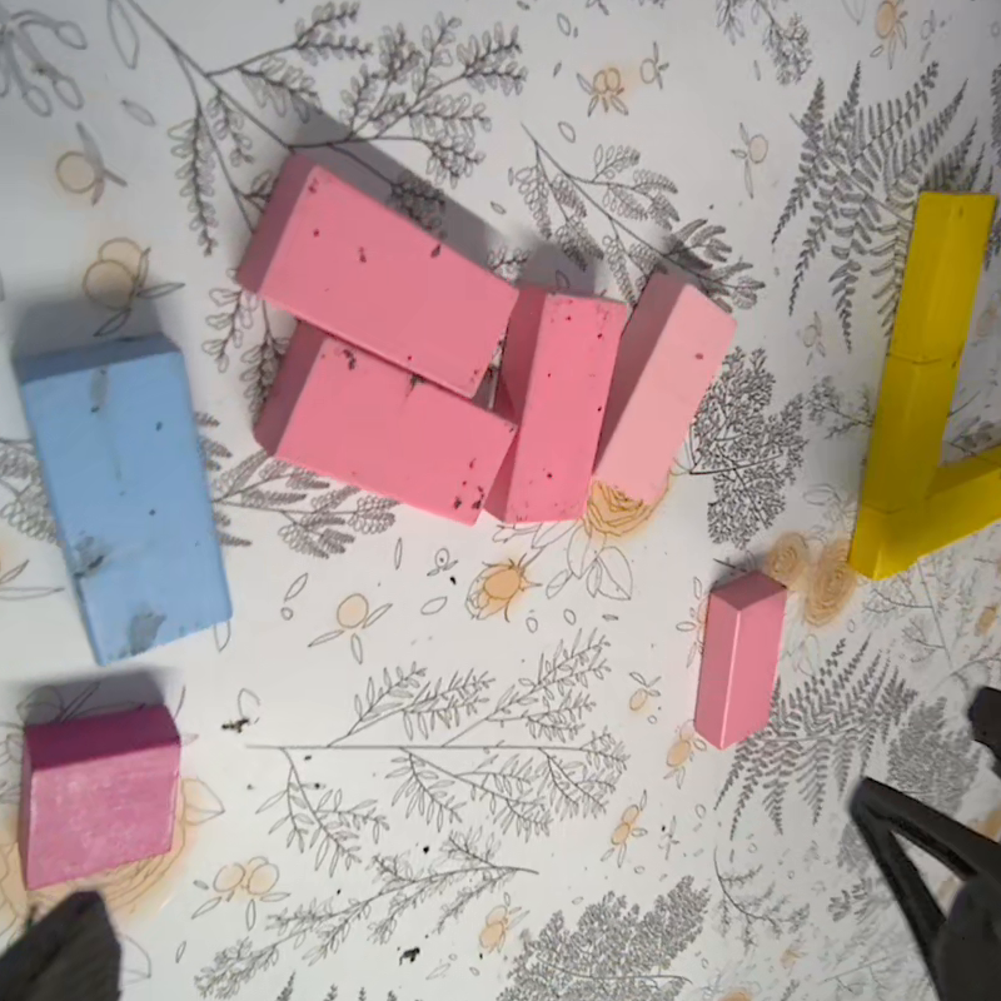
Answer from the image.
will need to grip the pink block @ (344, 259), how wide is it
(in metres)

0.029 metres

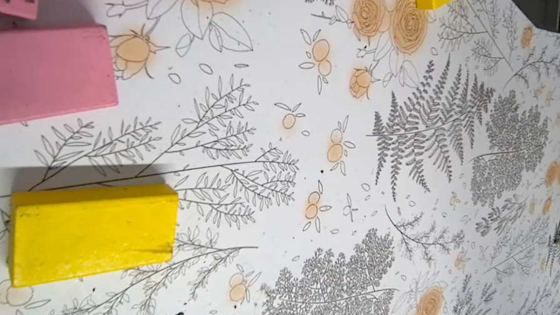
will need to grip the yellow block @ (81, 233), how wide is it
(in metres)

0.032 metres

